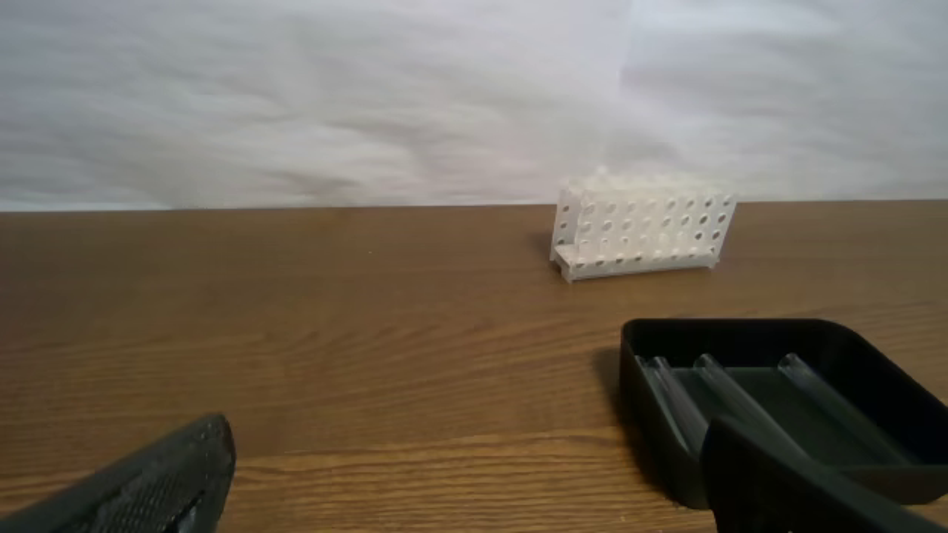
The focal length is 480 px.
so is the perforated white block left of the tool tip or what
Answer: Nope
Distance the end effector must still advance to come level with the perforated white block?
Answer: Approx. 378 mm
